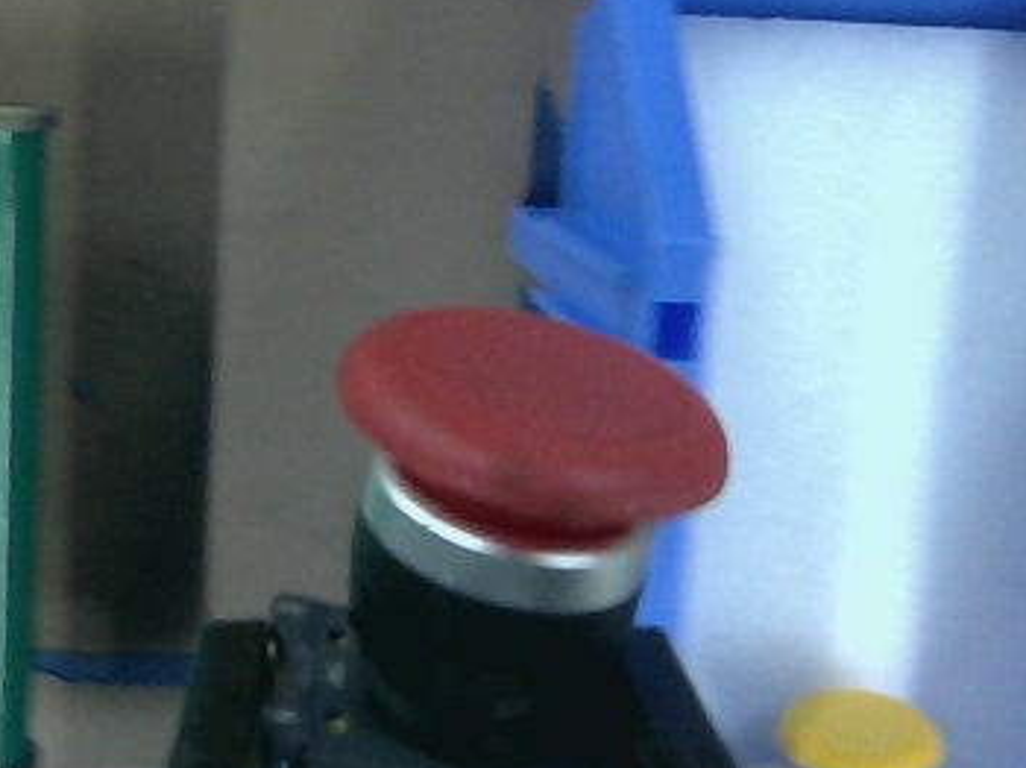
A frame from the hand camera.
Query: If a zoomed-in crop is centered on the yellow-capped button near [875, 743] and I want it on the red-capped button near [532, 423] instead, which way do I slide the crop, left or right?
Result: left
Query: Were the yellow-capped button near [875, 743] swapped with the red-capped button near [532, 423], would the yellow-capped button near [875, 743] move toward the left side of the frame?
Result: yes
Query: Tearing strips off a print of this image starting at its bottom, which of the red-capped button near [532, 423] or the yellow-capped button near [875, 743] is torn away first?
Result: the yellow-capped button
